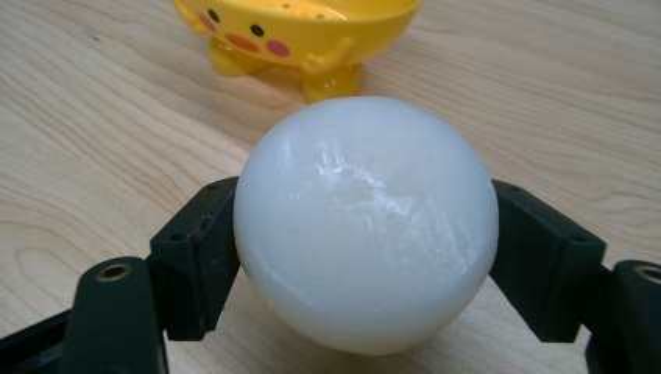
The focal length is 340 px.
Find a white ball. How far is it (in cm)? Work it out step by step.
Position in the image: (365, 206)
Edge pixels: (273, 128), (457, 312)
Size in the image = √((457 - 273)² + (312 - 128)²) = 260 px
True size ≈ 6.0 cm
Distance from the camera = focal length × true size / size in the image = 340 × 6.0 / 260 = 7.8 cm
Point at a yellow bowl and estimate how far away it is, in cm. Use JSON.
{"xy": [317, 35], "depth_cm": 13.2}
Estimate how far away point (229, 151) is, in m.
0.163
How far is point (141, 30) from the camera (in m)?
0.209
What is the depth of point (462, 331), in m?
0.124
